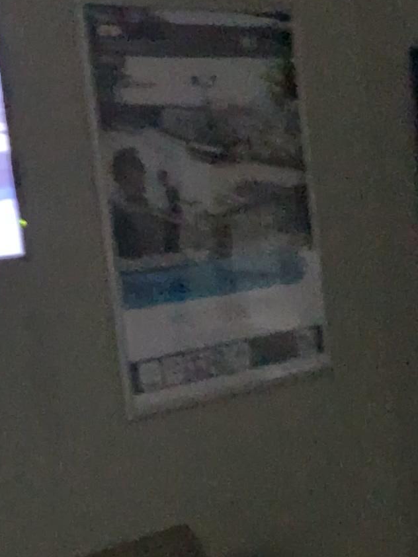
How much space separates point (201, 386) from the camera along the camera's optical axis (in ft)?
10.7

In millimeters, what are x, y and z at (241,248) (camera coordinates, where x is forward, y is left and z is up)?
(3396, -101, 97)

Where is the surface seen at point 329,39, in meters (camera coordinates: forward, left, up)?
(3.66, -0.41, 0.81)

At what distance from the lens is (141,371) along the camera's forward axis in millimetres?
3134

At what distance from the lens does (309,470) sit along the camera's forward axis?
3581 mm

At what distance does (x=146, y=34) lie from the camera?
320cm

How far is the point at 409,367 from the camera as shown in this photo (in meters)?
3.72

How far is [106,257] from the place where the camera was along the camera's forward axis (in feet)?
10.1

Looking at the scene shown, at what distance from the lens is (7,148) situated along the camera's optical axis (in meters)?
2.84

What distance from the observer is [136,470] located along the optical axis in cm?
311

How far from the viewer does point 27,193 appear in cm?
289

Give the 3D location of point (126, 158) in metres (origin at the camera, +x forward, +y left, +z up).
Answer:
(3.13, 0.24, 0.35)
